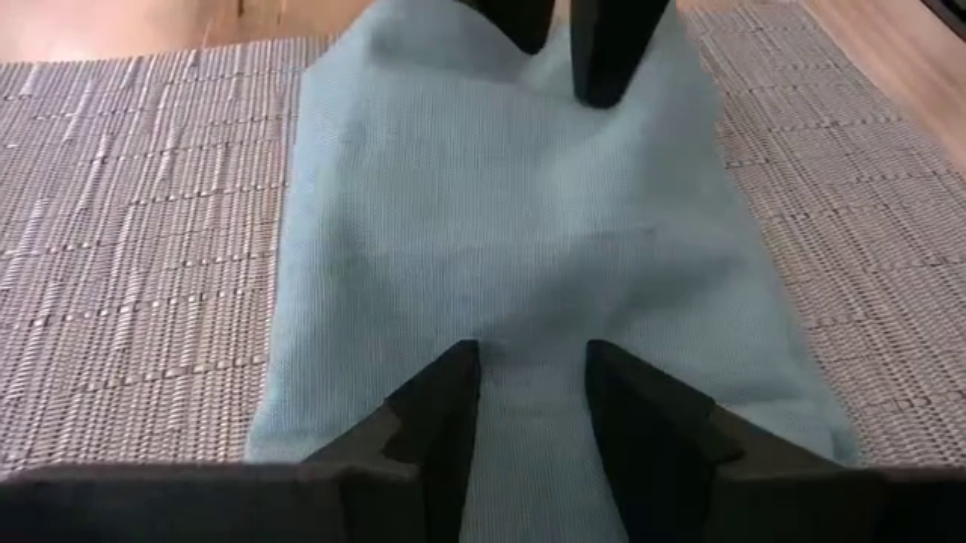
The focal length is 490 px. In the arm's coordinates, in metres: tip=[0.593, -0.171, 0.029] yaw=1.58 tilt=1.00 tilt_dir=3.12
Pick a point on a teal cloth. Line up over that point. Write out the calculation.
Teal cloth: pixel (515, 219)
Where the gripper would land: (531, 364)
Gap right in the picture: about -0.003 m
Gap up in the picture: about 0.034 m
Picture right, in the arm's axes = (cos(yaw), sin(yaw)) = (cos(1.58), sin(1.58)) = (-0.009, 1.000)
Picture up, in the arm's axes = (-sin(yaw), cos(yaw)) = (-1.000, -0.009)
Move = gap right * picture right + gap up * picture up = -0.003 * (-0.009, 1.000) + 0.034 * (-1.000, -0.009) = (-0.034, -0.003) m
New position = tip + move = (0.593, -0.171) + (-0.034, -0.003) = (0.559, -0.174) m
Distance to move = sqrt((-0.034)^2 + (-0.003)^2) = 0.034 m
Lined up before moving (within 0.02 m)? 0.034 >= 0.02, so no
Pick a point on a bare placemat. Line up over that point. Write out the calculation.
Bare placemat: pixel (145, 141)
Where the gripper would land: (531, 364)
Gap right in the picture: about -0.120 m
Gap up in the picture: about 0.078 m
Picture right, in the arm's axes = (cos(yaw), sin(yaw)) = (cos(1.58), sin(1.58)) = (-0.009, 1.000)
Picture up, in the arm's axes = (-sin(yaw), cos(yaw)) = (-1.000, -0.009)
Move = gap right * picture right + gap up * picture up = -0.120 * (-0.009, 1.000) + 0.078 * (-1.000, -0.009) = (-0.077, -0.121) m
New position = tip + move = (0.593, -0.171) + (-0.077, -0.121) = (0.516, -0.292) m
Distance to move = sqrt((-0.077)^2 + (-0.121)^2) = 0.143 m
Lined up before moving (within 0.02 m)? 0.143 >= 0.02, so no
